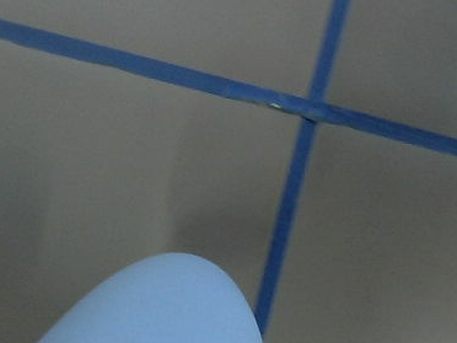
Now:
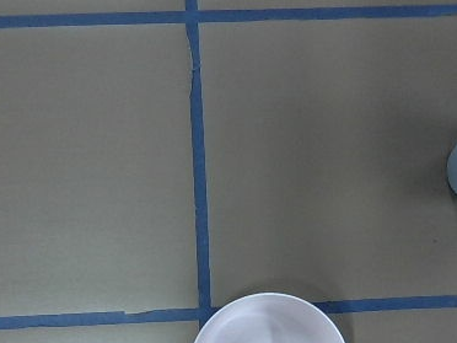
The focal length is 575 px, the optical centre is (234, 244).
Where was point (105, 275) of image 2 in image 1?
out of view
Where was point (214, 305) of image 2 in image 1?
out of view
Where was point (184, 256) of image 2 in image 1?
out of view
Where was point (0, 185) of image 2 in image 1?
out of view
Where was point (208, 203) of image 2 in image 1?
out of view
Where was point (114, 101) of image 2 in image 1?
out of view
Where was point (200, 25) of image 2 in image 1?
out of view
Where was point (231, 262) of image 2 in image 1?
out of view
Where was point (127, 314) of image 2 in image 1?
out of view
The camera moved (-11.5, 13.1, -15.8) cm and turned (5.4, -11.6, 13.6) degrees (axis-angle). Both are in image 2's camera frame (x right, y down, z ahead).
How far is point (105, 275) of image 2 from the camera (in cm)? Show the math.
In image 1: out of view, so can't triangulate
Depth by eye ~ 45.6 cm
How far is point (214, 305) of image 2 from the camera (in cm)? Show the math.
In image 1: out of view, so can't triangulate
Depth by eye ~ 45.9 cm
